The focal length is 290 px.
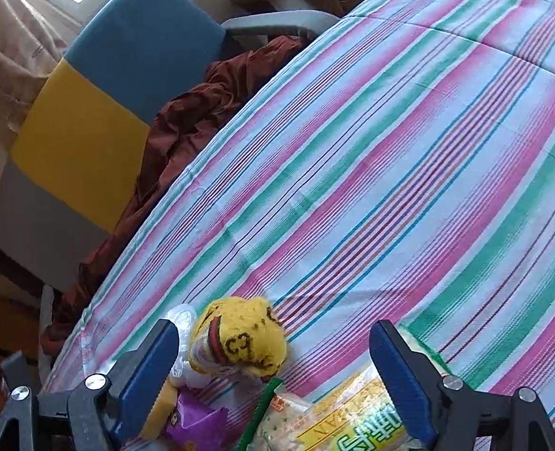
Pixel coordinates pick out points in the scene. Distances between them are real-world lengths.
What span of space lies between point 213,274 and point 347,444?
7.82 inches

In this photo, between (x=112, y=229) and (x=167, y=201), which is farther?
(x=112, y=229)

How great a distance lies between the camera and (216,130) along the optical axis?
51.5 cm

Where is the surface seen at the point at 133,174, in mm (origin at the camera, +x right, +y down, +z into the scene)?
(-452, -167, 823)

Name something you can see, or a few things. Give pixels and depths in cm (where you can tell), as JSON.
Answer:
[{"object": "purple foil packet", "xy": [197, 432], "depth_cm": 16.4}, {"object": "clear snack bag", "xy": [336, 437]}]

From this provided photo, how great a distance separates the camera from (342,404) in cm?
11.8

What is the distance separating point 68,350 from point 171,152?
44.6 cm

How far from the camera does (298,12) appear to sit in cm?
48.0

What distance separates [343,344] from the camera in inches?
6.61

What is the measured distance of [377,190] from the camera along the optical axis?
0.204m

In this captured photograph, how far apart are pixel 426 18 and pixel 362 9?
12.4 centimetres

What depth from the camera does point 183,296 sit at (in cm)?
27.9

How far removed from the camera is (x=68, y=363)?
411 mm

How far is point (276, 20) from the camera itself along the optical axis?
0.520 meters

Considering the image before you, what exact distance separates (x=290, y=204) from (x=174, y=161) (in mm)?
301

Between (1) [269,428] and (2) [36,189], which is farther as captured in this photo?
(2) [36,189]

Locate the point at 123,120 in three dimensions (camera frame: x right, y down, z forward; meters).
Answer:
(-0.455, -0.320, 0.738)

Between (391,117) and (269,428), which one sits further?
(391,117)
